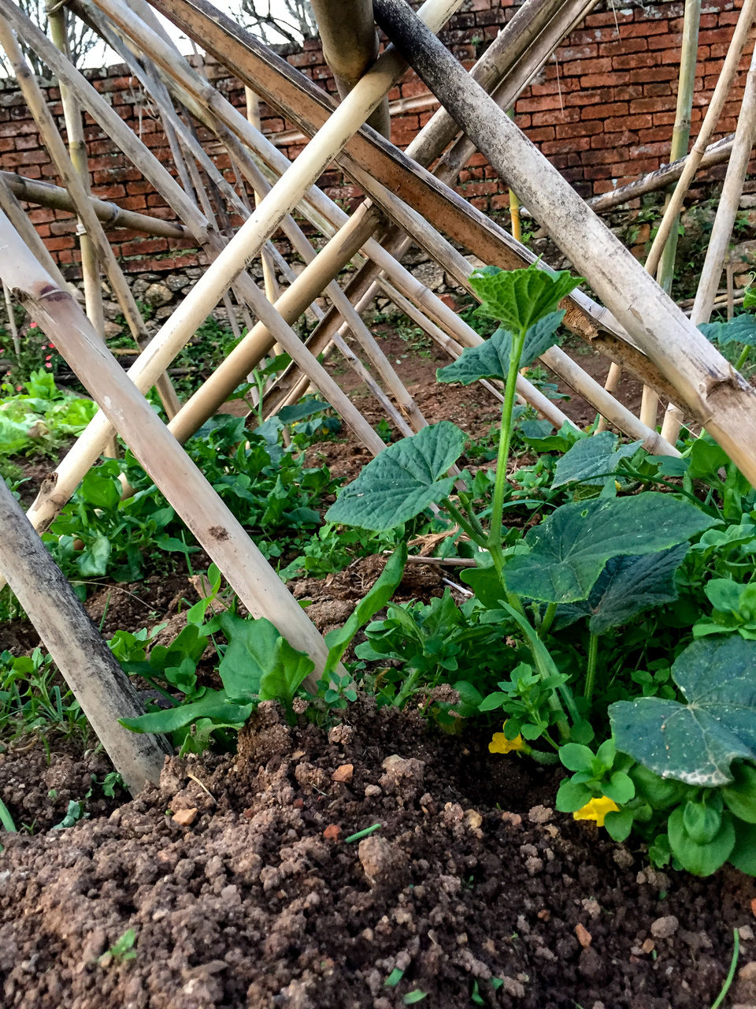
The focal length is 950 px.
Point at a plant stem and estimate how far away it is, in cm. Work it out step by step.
Position in the image: (504, 446)
Edges: (494, 561), (522, 329)
Size in the image = sqrt((522 - 494)^2 + (561 - 329)^2) = 234 px
Physical size: about 17.0 cm
Depth = focal length * physical size / size in the image = 950 * 17.0 / 234 = 69.0 cm
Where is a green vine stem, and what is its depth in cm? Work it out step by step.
Position in the image: (592, 665)
Edges: (587, 699), (594, 634)
Size in the image = sqrt((594 - 587)^2 + (699 - 634)^2) = 65 px
Physical size: about 4.9 cm
Depth = focal length * physical size / size in the image = 950 * 4.9 / 65 = 71.6 cm
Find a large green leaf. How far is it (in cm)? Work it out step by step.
Position in the image: (597, 541)
Edges: (504, 579), (694, 504)
Size in the image = sqrt((694 - 504)^2 + (579 - 504)^2) = 204 px
Physical size: about 14.2 cm
Depth = focal length * physical size / size in the image = 950 * 14.2 / 204 = 66.1 cm
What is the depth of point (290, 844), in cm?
61.0
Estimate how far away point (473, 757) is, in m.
0.738
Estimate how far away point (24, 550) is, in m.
0.685
